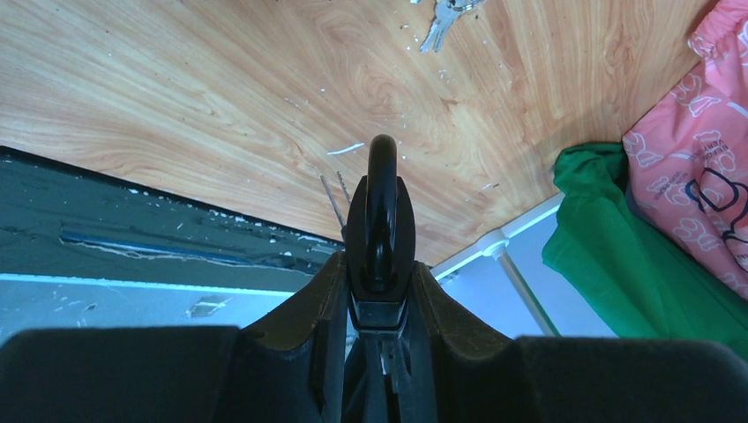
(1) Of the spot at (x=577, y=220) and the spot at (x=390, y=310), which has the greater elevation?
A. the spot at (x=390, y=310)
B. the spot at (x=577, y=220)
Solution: A
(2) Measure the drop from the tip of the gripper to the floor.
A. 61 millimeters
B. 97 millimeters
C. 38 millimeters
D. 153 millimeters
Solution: D
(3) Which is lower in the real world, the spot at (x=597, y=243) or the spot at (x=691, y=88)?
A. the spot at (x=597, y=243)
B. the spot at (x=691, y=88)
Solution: B
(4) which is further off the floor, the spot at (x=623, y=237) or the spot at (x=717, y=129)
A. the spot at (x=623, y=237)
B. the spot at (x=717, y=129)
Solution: A
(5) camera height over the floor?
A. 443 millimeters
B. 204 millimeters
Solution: B
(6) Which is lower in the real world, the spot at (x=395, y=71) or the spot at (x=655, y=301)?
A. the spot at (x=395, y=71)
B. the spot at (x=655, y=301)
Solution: A
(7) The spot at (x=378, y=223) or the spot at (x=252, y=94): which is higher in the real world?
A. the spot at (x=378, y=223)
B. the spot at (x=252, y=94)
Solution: A
